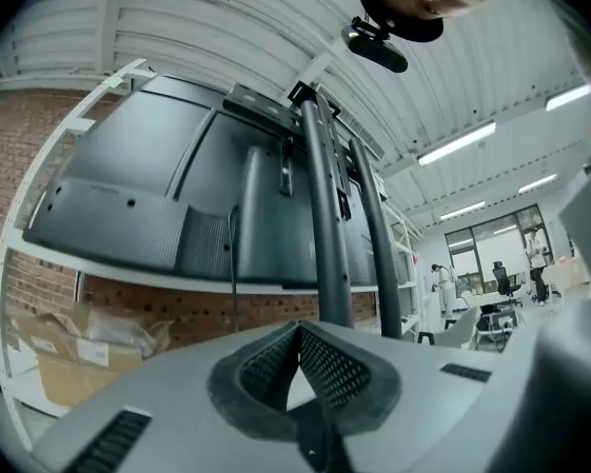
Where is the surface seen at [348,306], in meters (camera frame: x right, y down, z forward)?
(0.075, 0.098, 0.207)

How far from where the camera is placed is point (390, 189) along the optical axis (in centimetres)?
283.6

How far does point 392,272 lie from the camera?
1.112 ft

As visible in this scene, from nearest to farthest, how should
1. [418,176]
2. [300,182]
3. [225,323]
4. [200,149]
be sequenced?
[200,149], [300,182], [225,323], [418,176]

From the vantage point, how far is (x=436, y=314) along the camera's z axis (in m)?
2.959

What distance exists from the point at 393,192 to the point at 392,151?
111.3cm

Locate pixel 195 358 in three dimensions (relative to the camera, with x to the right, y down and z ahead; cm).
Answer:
(-4.8, 5.8, 5.6)

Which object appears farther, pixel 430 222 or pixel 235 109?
pixel 430 222

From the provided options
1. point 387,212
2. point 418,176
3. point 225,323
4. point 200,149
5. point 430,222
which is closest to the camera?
point 200,149

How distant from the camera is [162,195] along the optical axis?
0.216m

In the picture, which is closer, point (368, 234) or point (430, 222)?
point (368, 234)

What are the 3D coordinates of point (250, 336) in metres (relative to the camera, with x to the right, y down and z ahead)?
(-0.028, 0.061, 0.085)

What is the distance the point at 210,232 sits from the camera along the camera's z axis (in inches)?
9.34

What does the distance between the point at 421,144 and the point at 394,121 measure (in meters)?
0.670

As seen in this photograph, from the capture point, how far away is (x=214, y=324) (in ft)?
2.907

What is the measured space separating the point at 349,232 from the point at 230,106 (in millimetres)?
429

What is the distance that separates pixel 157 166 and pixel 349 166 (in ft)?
1.658

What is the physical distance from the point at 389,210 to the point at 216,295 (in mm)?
1890

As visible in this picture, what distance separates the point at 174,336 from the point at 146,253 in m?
0.976

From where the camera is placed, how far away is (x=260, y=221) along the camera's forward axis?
27.5 cm

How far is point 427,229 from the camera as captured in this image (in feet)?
14.548

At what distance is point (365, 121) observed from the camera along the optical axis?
5.414 ft

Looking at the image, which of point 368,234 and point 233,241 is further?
point 368,234
